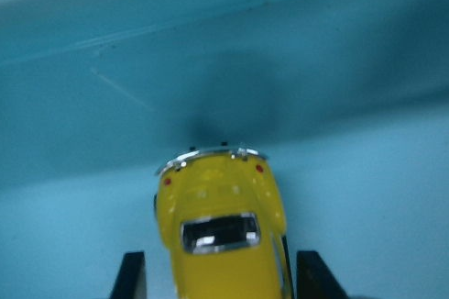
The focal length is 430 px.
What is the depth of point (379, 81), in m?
0.173
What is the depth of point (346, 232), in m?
0.188
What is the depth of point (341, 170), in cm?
18.3
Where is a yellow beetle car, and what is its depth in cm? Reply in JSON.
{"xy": [218, 206], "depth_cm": 13.0}
